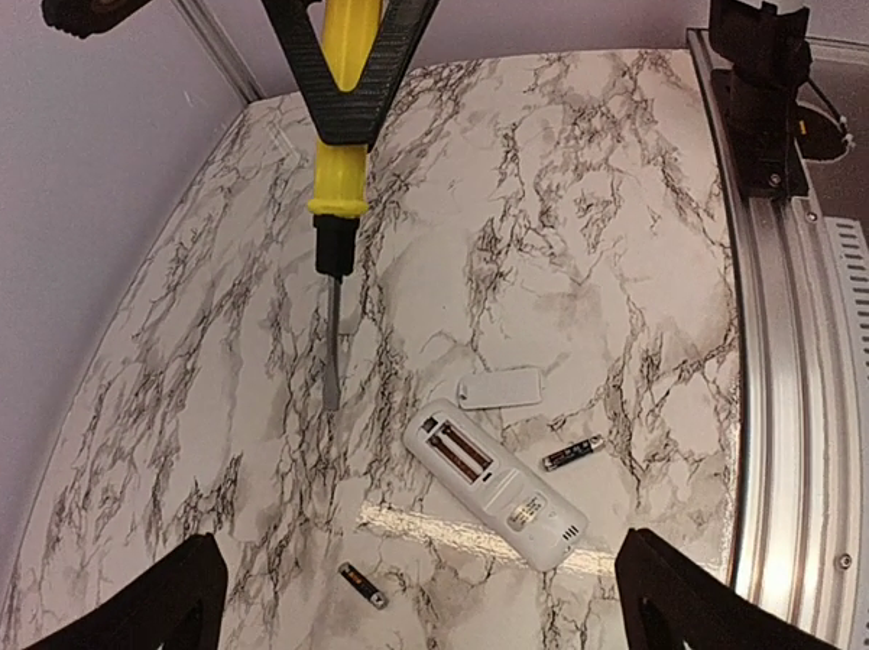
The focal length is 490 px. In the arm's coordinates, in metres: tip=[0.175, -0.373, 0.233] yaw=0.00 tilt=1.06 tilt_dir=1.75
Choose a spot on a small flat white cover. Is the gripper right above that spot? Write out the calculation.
Small flat white cover: at (501, 389)
Going straight down, the gripper lands at: (537, 591)
Offset right in the picture ≈ -0.011 m
Offset up in the picture ≈ 0.144 m
Picture right, in the arm's axes = (cos(yaw), sin(yaw)) = (cos(0.00), sin(0.00)) = (1.000, 0.000)
Picture up, in the arm's axes = (-sin(yaw), cos(yaw)) = (0.000, 1.000)
Move = offset right × picture right + offset up × picture up = -0.011 × (1.000, 0.000) + 0.144 × (0.000, 1.000) = (-0.011, 0.144) m
Goal = tip + move = (0.175, -0.373) + (-0.011, 0.144) = (0.164, -0.229) m
Distance to move = √((-0.011)² + 0.144²) = 0.144 m
Lined up (within 0.02 m)? 0.144 ≥ 0.02, so no
